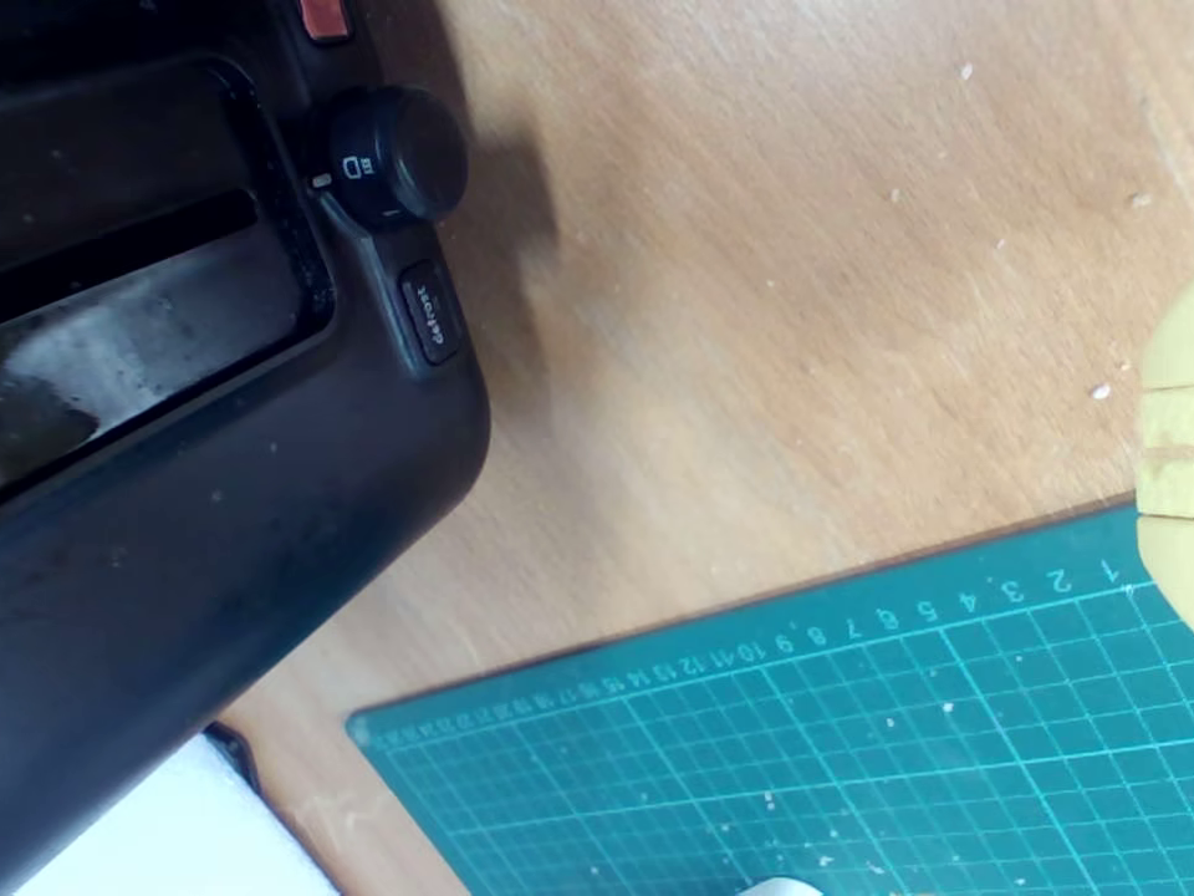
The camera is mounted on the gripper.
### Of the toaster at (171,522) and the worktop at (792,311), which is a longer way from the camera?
The worktop

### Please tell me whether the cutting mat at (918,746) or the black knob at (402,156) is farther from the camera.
The cutting mat

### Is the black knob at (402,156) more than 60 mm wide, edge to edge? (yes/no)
No

